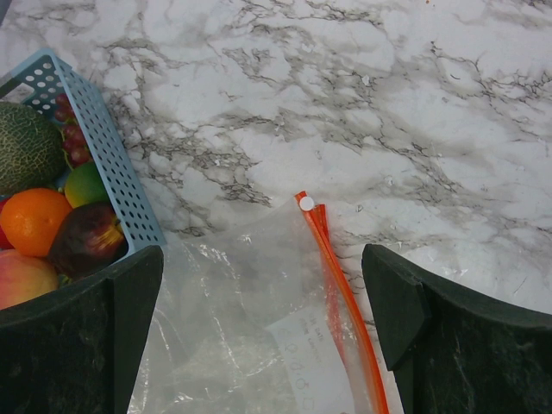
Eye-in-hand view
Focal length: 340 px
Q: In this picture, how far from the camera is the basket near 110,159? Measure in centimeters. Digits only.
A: 41
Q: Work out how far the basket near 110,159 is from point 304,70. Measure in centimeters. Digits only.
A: 26
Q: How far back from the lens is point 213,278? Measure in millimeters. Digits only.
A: 417
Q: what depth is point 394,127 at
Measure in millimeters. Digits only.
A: 384
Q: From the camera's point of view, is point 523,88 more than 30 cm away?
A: Yes
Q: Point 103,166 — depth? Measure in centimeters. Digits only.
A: 39
